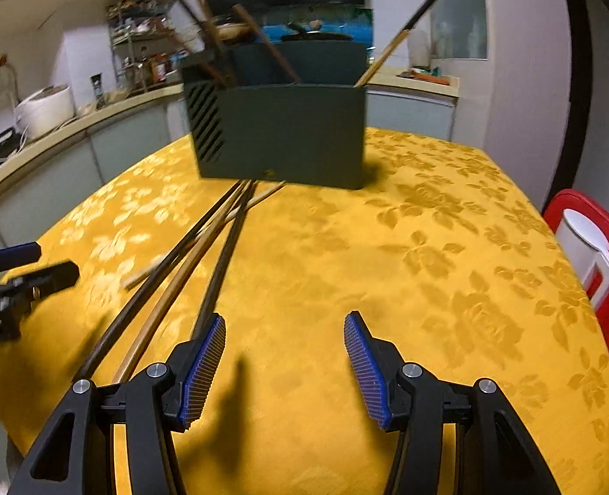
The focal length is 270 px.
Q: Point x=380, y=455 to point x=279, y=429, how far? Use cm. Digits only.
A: 5.1
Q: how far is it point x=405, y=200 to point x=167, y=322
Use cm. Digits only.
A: 25.2
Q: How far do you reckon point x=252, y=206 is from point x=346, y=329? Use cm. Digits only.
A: 18.2
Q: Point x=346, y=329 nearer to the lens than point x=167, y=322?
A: Yes
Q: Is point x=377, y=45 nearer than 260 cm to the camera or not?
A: Yes
